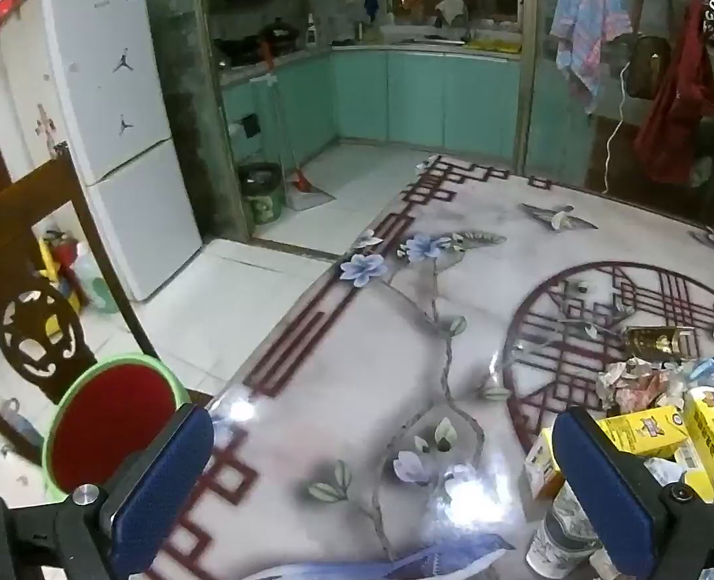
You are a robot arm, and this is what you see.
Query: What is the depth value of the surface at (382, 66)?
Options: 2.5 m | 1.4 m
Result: 2.5 m
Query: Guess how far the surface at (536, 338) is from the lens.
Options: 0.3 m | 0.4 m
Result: 0.4 m
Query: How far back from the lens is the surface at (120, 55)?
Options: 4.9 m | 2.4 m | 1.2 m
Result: 1.2 m
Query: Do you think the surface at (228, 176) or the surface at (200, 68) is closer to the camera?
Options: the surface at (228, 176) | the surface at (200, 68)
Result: the surface at (200, 68)
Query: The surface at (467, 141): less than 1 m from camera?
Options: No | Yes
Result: No
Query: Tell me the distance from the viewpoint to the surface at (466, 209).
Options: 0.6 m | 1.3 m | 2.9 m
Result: 0.6 m
